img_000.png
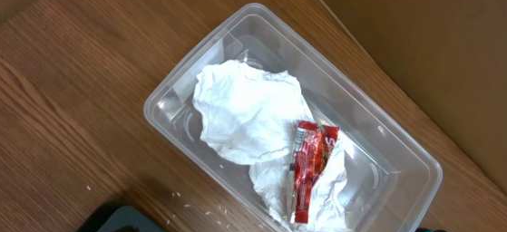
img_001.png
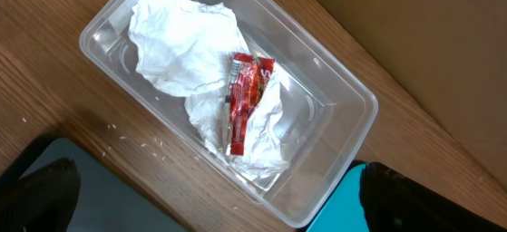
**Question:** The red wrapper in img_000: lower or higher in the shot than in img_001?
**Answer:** lower

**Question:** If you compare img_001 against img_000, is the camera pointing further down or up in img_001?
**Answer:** down

